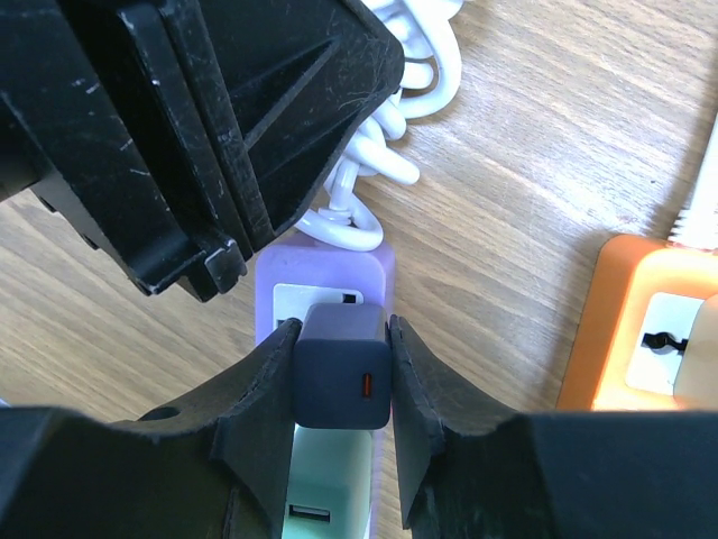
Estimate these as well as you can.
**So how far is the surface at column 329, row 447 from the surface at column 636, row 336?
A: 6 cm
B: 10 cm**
B

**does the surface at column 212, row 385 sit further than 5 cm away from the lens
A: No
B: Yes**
B

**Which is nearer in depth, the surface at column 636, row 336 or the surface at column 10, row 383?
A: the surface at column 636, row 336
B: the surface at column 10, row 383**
A

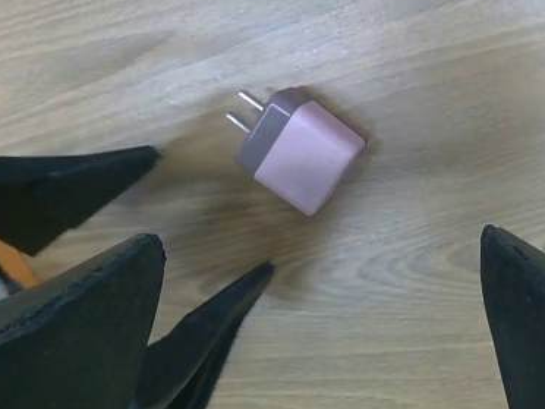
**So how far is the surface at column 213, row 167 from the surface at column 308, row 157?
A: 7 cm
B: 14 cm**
A

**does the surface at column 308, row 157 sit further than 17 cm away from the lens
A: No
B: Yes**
B

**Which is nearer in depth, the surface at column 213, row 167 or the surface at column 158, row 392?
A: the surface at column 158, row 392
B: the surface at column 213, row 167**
A

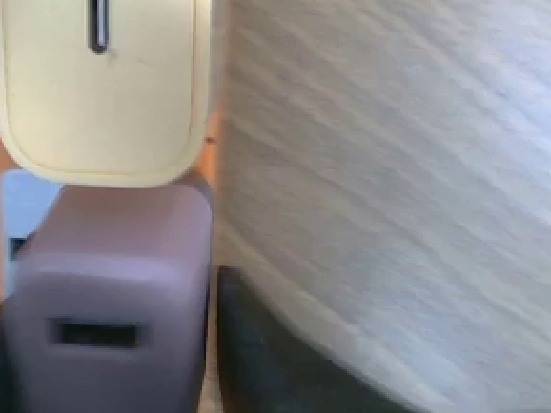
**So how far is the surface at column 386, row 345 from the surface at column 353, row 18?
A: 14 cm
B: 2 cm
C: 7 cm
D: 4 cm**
C

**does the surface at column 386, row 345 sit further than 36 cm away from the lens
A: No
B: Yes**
A

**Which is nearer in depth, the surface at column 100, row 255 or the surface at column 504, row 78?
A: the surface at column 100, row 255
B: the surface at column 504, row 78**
A

